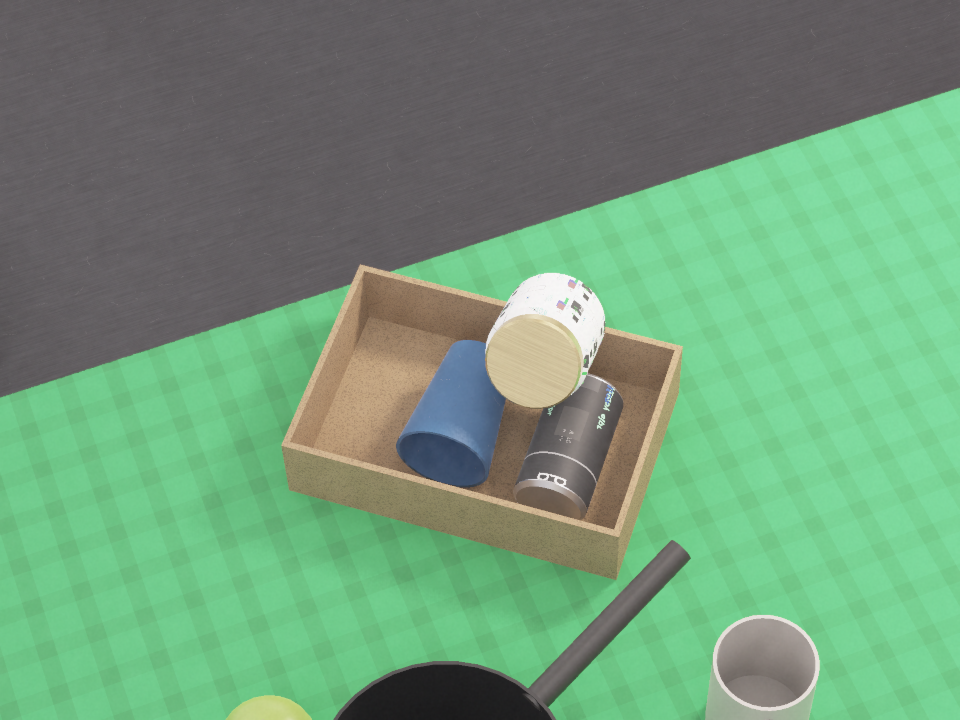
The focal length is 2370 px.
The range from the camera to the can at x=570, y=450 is 2.02 m.
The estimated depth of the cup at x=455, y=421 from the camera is 2.02 m.
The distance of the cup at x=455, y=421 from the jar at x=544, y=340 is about 0.11 m.
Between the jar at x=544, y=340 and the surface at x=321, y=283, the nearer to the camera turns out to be the jar at x=544, y=340.
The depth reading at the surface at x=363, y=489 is 2.04 m.
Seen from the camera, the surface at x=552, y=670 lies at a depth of 1.85 m.
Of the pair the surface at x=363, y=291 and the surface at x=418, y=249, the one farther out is the surface at x=418, y=249.
